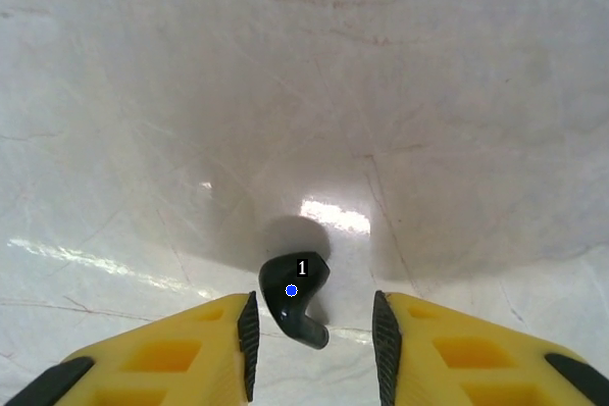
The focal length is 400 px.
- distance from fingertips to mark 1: 0.008 metres
